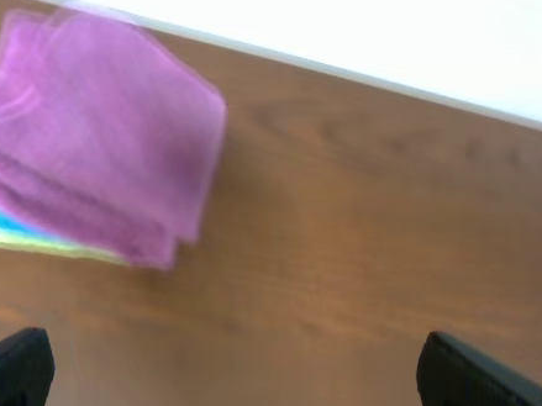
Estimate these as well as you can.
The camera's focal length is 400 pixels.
depth reading for the spot at pixel x=316, y=391 ... 15.1 in
depth at the spot at pixel x=305, y=342 ... 15.6 in
the spot at pixel x=108, y=127 distance from lens ... 10.1 in
camera-nearest of the spot at pixel x=238, y=328 and the spot at pixel x=516, y=183 ... the spot at pixel x=238, y=328
the spot at pixel x=303, y=136 distance to camera ... 19.6 in
estimated depth of the spot at pixel x=473, y=138 ... 24.9 in
